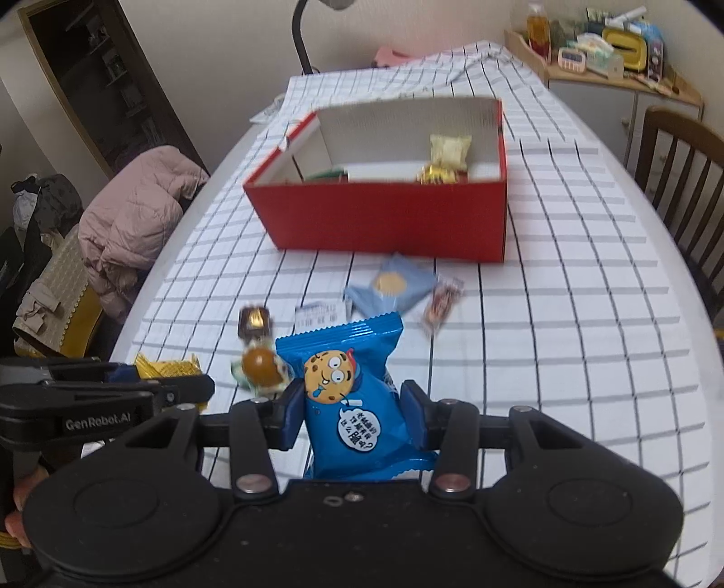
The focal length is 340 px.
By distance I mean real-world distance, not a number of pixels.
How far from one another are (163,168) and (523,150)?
1.131 m

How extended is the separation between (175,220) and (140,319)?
656 millimetres

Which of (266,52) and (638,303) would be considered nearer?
(638,303)

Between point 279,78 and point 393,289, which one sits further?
point 279,78

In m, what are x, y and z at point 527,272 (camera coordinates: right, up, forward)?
(0.179, 0.038, 0.318)

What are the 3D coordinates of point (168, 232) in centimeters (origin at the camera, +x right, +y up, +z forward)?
(-60.0, 24.5, 94.2)

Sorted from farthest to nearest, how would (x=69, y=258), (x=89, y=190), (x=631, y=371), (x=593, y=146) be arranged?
1. (x=89, y=190)
2. (x=69, y=258)
3. (x=593, y=146)
4. (x=631, y=371)

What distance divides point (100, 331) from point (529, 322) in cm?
197.6

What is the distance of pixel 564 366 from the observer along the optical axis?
252mm

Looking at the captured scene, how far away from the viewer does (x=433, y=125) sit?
423 millimetres

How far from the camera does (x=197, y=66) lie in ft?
2.988

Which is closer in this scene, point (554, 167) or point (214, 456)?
point (214, 456)

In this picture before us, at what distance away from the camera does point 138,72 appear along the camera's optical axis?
1778 mm

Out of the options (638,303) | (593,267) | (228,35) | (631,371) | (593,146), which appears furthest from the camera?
(228,35)

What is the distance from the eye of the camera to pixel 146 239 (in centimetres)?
90.2

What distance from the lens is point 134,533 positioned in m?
0.036

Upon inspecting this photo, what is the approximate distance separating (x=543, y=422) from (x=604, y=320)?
0.868 feet

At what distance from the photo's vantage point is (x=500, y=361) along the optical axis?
27.4cm

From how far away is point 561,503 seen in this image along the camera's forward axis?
0.148 ft

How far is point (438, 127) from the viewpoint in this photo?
423mm

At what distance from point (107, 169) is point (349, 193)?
7.496 ft

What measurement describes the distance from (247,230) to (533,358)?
0.424m

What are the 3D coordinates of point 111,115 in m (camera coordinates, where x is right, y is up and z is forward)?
(-2.553, 2.027, 2.386)
